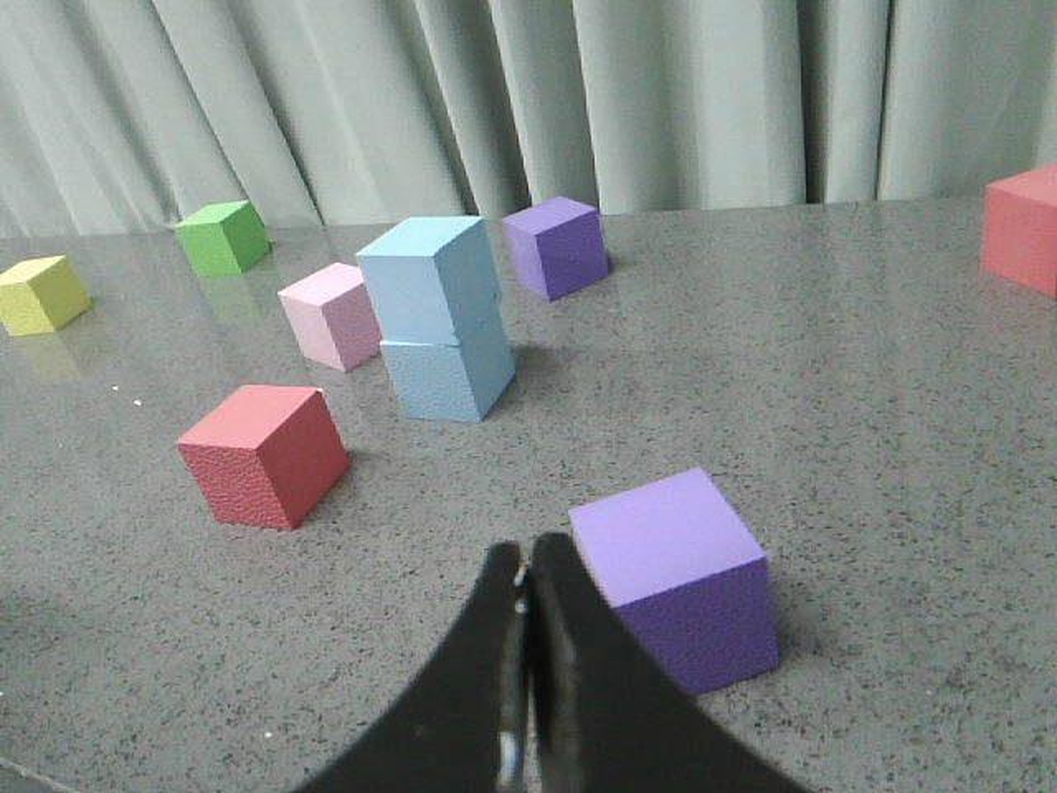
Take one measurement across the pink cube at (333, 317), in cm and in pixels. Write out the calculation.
Real span ≈ 8.4 cm
Opposite edges: (315, 273), (354, 367)
Span in the image = √((354 - 315)² + (367 - 273)²) = 102 px
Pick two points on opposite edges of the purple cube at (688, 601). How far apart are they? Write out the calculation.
Real span ≈ 8.3 cm
Opposite edges: (647, 484), (719, 686)
Span in the image = √((719 - 647)² + (686 - 484)²) = 214 px
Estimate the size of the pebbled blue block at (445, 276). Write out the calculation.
Real span ≈ 8.1 cm
Opposite edges: (371, 297), (493, 264)
Span in the image = √((493 - 371)² + (297 - 264)²) = 126 px
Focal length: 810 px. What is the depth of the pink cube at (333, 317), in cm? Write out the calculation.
Distance = focal length × real span / span in the image = 810 × 8.4 / 102 = 66.7 cm
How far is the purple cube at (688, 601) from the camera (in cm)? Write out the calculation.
Distance = focal length × real span / span in the image = 810 × 8.3 / 214 = 31.4 cm
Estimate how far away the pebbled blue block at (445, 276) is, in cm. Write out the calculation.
Distance = focal length × real span / span in the image = 810 × 8.1 / 126 = 52.1 cm
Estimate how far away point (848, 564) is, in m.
0.367
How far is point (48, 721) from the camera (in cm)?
39.0
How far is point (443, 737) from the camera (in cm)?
6.8
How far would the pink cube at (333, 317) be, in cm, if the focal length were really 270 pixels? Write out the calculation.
Distance = focal length × real span / span in the image = 270 × 8.4 / 102 = 22.2 cm
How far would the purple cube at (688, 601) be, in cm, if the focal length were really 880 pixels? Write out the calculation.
Distance = focal length × real span / span in the image = 880 × 8.3 / 214 = 34.1 cm
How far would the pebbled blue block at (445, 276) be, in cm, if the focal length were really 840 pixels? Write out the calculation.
Distance = focal length × real span / span in the image = 840 × 8.1 / 126 = 54.0 cm
